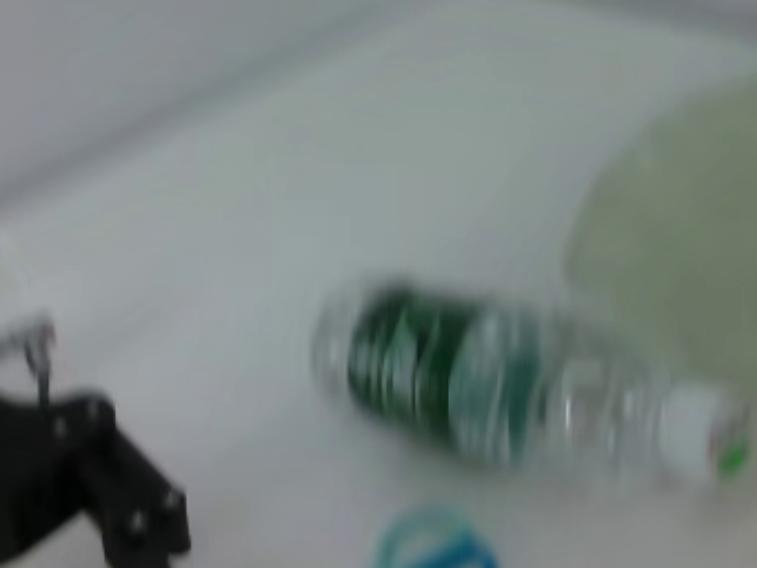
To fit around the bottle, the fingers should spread 5 cm.
